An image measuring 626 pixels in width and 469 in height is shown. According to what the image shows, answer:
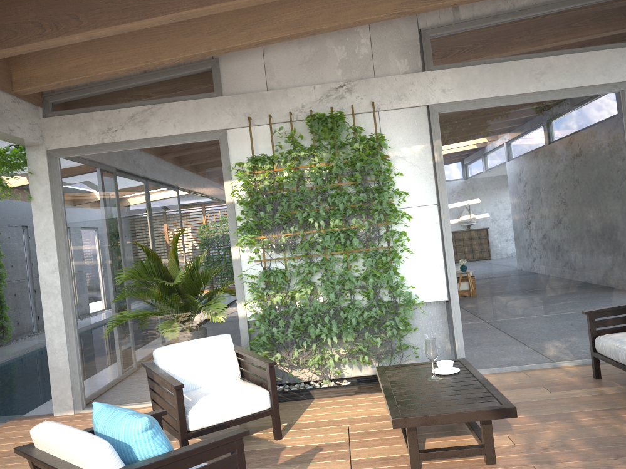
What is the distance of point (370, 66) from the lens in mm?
5443

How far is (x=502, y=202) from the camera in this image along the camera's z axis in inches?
213

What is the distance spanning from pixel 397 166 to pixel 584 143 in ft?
5.95

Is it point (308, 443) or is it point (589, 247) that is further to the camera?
point (589, 247)

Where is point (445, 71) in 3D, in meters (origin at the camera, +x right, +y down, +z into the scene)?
(1.28, -1.58, 5.38)

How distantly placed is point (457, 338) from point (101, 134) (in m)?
4.04

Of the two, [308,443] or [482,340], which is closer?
[308,443]

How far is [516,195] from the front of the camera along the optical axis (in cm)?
541

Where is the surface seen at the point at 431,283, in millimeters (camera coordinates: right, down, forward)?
(1154, 482, 5420)

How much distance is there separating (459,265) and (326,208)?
141 cm

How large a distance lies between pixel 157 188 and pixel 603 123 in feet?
14.4

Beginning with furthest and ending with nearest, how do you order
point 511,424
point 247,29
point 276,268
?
1. point 276,268
2. point 247,29
3. point 511,424

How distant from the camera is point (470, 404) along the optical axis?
331cm

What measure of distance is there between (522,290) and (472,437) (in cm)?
201

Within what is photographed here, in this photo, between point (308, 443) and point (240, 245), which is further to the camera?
point (240, 245)

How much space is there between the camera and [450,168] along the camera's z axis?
543 centimetres

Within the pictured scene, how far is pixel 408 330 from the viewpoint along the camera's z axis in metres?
5.35

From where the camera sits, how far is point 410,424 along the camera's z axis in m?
3.19

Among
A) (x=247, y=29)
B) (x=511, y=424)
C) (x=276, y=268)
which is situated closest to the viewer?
(x=511, y=424)

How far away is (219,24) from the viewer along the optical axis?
16.3ft

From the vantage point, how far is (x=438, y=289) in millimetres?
5415

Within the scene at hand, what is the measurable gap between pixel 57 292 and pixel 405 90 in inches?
157

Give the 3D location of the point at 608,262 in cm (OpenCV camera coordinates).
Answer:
(285, 27, 537)
